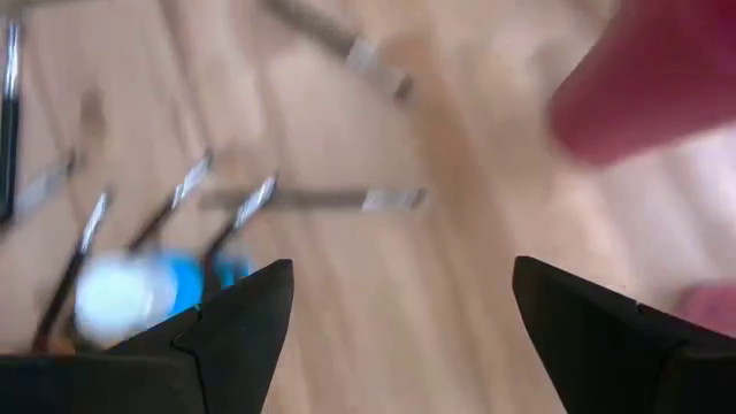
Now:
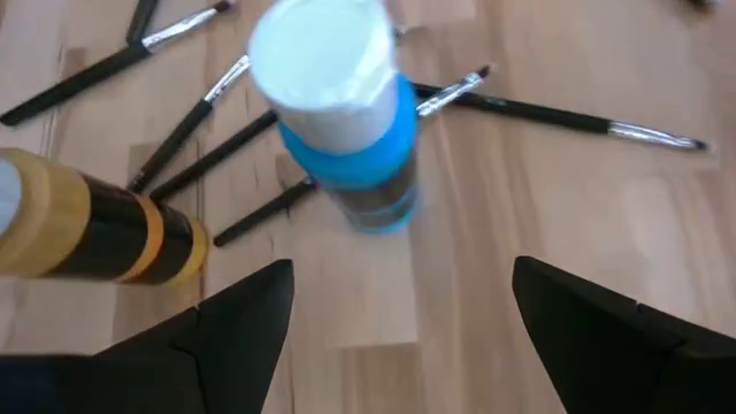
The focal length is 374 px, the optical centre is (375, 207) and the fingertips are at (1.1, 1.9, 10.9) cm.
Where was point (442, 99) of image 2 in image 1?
[249, 208]
